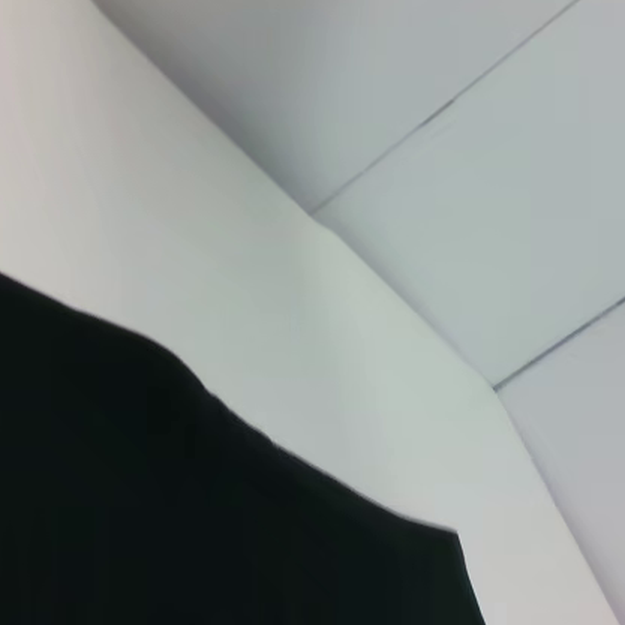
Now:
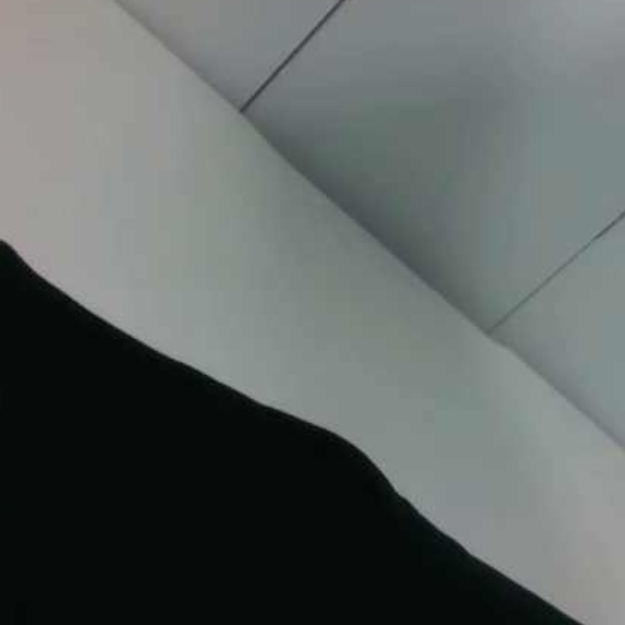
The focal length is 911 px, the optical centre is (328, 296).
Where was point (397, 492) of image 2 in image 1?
[208, 391]
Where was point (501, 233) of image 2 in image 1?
[330, 115]
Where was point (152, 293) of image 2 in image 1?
out of view
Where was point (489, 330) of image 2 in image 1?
[312, 210]
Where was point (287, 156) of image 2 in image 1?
[112, 17]
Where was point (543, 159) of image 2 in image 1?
[375, 44]
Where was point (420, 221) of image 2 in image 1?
[251, 97]
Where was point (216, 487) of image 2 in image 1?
[21, 403]
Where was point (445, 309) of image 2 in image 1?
[271, 190]
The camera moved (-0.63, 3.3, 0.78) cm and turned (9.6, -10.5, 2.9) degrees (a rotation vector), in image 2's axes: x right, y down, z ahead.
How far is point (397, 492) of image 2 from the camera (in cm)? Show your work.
Same point in image 1: (208, 391)
Lens distortion: small
Corrected for the turn = (208, 391) rotated by (-9.6, 10.5, -2.9) degrees = (384, 551)
Parallax in y = 551 − 492 = 59 px
Pixels from centre = 551 − 296 = 255 px
Depth = (focal length × move down − pixels from centre × move ahead) ÷ parallax = (911 × 3.3 − 255 × 0.78) ÷ 59 = (3006.3 − 198.9) ÷ 59 = 2807.4 ÷ 59 = 47.6 cm
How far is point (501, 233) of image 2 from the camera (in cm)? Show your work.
Same point in image 1: (330, 115)
Lens distortion: small
Corrected for the turn = (330, 115) rotated by (-9.6, 10.5, -2.9) degrees = (492, 265)
Parallax in y = 265 − 233 = 32 px
Pixels from centre = 265 − 296 = -31 px
Depth = (focal length × move down − pixels from centre × move ahead) ÷ parallax = (911 × 3.3 − (-31) × 0.78) ÷ 32 = (3006.3 − (-24.18)) ÷ 32 = 3030.48 ÷ 32 = 94.7 cm
